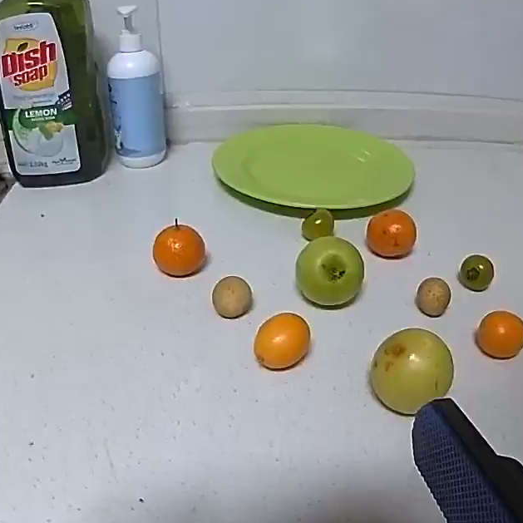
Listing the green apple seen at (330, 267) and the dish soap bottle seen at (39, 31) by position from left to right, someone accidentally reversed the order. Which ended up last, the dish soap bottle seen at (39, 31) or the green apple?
the dish soap bottle
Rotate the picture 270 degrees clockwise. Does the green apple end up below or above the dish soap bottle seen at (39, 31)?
above
